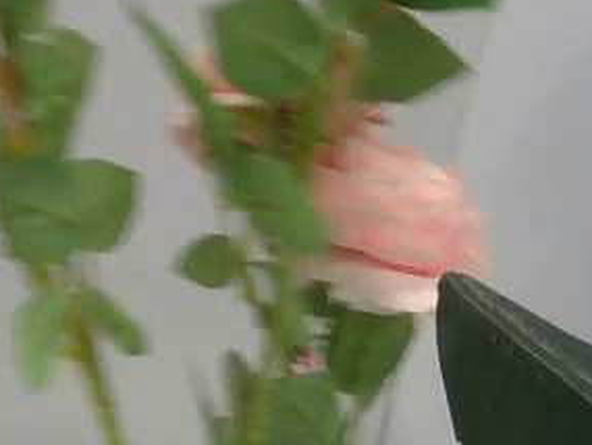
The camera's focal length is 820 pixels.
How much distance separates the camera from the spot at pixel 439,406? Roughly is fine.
Approximately 66 cm.

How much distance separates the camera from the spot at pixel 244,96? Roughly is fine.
Approximately 25 cm.

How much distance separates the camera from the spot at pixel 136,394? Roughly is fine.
Approximately 64 cm.

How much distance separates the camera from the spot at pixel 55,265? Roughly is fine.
Approximately 23 cm.

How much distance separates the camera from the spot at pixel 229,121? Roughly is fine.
Approximately 25 cm.

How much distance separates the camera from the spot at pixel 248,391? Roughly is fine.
Approximately 28 cm.

